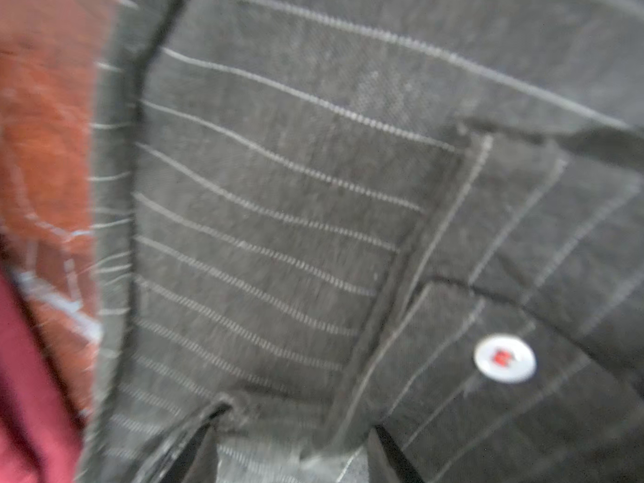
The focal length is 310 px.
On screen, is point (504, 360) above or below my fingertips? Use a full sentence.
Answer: In the shot, point (504, 360) is above the fingertips.
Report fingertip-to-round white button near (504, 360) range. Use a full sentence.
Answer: From the end effector fingertips to the round white button near (504, 360) it is 6.3cm.
